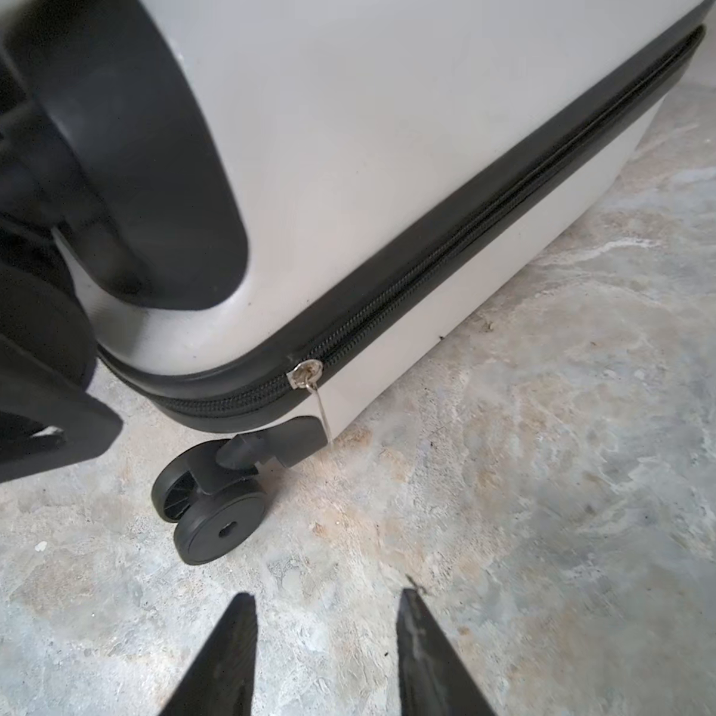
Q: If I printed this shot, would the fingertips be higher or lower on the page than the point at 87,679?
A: higher
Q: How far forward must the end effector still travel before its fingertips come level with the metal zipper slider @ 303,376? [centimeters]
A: 7.5
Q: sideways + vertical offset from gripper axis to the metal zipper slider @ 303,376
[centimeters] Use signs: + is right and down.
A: [-0.3, -2.2]
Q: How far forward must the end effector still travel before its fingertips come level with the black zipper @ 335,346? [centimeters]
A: 8.5
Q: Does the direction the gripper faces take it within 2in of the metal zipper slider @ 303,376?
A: yes
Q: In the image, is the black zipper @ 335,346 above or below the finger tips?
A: above
